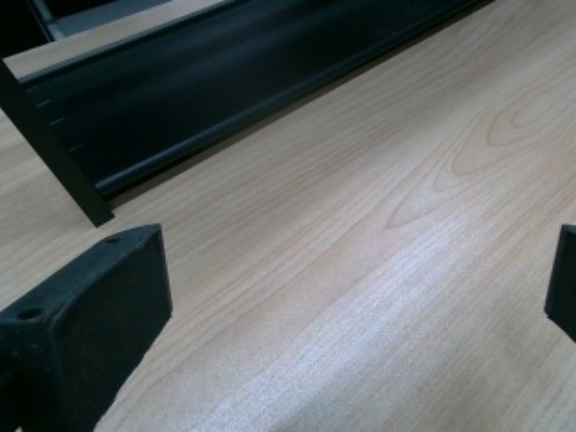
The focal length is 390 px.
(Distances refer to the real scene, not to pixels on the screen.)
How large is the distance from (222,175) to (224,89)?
0.11 meters

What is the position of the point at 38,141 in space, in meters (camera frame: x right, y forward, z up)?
(-0.143, 0.235, 0.043)

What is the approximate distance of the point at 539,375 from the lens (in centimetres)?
15.6

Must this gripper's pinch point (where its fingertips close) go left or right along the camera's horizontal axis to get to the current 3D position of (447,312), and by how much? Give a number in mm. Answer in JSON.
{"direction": "right", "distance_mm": 60}

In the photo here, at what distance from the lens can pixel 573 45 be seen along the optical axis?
359 millimetres

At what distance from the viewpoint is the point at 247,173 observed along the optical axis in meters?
0.29

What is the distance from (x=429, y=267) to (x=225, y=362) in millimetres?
115

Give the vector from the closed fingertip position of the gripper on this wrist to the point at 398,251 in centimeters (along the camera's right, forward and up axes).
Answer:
(4.5, 10.5, -1.2)

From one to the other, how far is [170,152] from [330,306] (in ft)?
0.59

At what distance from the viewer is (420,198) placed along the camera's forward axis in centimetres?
24.5

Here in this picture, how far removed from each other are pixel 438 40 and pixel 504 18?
9.3 centimetres

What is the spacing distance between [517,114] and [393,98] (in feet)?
0.33

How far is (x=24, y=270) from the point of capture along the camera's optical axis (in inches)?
10.23

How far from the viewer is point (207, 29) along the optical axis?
0.48 meters

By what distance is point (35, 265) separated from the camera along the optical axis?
0.859ft

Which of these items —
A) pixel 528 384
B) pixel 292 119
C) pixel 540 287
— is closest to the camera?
pixel 528 384

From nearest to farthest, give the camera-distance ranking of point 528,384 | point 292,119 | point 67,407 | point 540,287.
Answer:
point 67,407 < point 528,384 < point 540,287 < point 292,119

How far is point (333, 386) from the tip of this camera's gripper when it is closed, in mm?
89

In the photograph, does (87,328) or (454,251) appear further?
(454,251)

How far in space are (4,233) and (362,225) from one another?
0.25 meters

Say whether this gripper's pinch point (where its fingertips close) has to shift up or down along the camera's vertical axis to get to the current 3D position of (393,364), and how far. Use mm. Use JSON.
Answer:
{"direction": "down", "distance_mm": 59}

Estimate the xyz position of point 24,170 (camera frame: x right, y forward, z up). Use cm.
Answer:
(-22.5, 35.0, 3.9)

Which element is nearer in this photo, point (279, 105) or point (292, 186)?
point (292, 186)

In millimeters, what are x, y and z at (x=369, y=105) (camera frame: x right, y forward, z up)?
(72, 335, 96)

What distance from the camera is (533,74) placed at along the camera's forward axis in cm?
33.1

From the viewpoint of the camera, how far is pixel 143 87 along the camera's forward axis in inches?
15.38

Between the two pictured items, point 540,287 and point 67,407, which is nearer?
point 67,407
